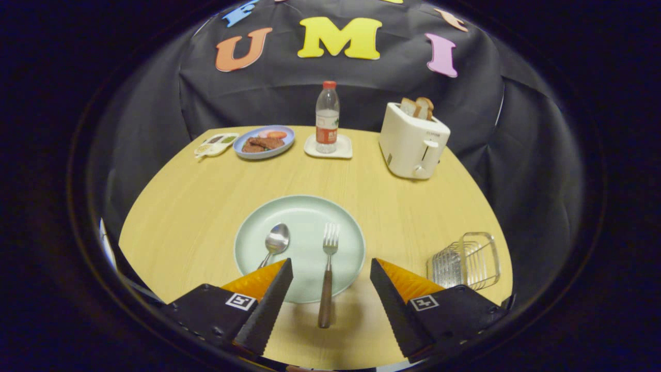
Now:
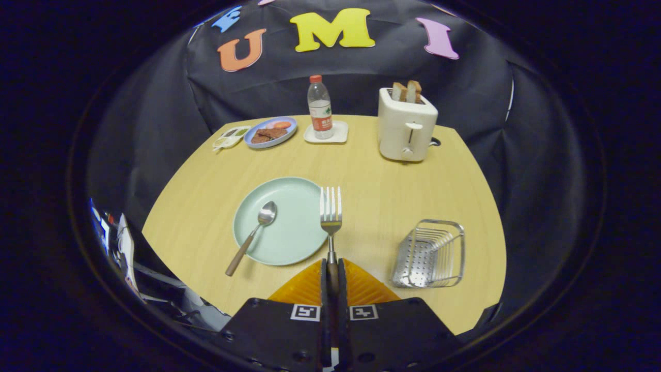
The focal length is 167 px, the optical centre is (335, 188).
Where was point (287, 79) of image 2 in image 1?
[283, 85]
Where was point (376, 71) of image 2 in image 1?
[375, 84]
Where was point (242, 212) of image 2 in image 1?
[245, 233]
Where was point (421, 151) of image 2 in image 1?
[430, 168]
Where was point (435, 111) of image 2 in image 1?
[447, 130]
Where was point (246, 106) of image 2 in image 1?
[232, 111]
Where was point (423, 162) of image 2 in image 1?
[429, 179]
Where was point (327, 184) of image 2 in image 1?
[342, 203]
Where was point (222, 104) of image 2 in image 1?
[207, 106]
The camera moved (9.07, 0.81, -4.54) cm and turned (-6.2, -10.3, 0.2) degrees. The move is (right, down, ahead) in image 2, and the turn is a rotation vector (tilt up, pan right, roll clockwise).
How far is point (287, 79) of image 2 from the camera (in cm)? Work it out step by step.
Match in image 1: (283, 85)
Lens distortion: too large to triangulate
Estimated depth ≈ 56.6 cm
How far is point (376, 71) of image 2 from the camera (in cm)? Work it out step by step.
Match in image 1: (375, 84)
Lens distortion: too large to triangulate
Estimated depth ≈ 47.8 cm
